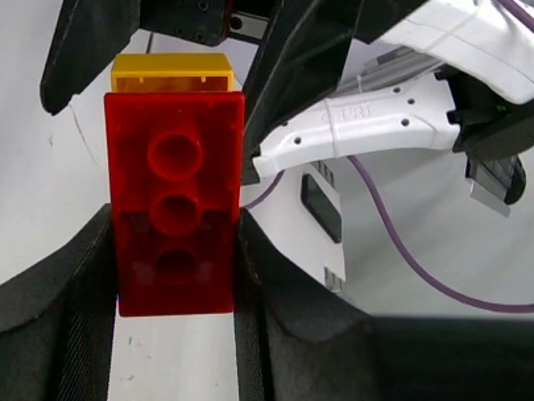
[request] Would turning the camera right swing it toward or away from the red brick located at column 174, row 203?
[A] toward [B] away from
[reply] B
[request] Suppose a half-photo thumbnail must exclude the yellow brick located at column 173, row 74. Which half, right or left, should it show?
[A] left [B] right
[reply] B
